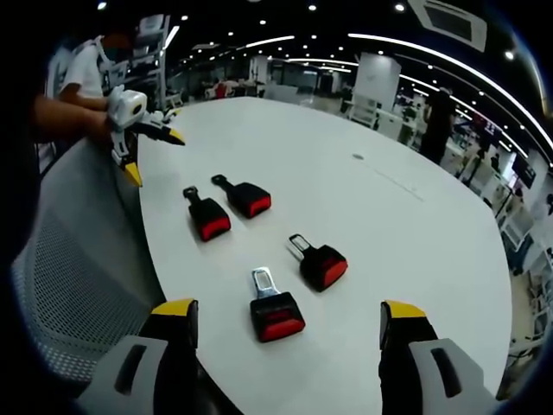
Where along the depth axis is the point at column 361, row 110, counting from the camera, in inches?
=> 102.9
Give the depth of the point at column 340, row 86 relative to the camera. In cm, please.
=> 407.6
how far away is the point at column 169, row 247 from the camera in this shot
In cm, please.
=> 24.4
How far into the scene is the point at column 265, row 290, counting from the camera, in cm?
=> 21.2
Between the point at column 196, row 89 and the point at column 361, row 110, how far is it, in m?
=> 4.636
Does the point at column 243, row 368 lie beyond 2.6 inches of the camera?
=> Yes
